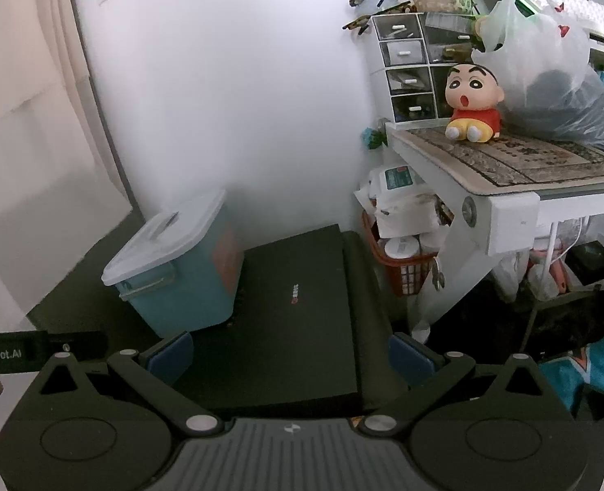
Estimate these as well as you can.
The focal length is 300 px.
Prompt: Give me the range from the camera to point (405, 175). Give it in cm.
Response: 48 cm

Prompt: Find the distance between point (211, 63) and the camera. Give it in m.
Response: 0.54 m

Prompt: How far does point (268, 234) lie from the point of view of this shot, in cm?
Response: 73 cm

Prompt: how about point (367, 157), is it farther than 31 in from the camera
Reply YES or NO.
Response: NO

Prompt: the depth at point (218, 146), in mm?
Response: 634 mm

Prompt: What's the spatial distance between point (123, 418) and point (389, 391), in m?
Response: 0.34 m

